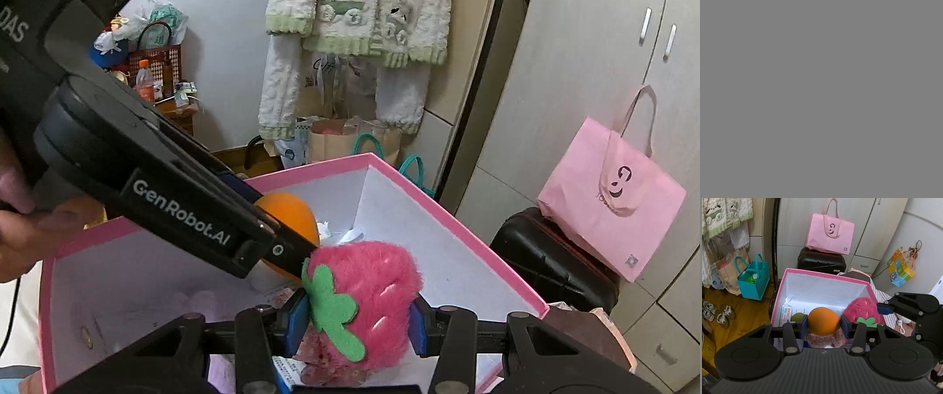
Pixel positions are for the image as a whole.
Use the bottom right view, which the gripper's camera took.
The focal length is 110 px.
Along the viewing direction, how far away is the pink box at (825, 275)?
24.3 cm.

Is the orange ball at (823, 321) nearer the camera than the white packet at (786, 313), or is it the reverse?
The orange ball sits closer.

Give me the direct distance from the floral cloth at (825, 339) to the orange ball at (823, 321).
About 8.7 cm, straight-line.

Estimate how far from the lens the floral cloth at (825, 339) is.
I'd estimate 18.9 cm.

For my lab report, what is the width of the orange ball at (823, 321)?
About 3.8 cm across.

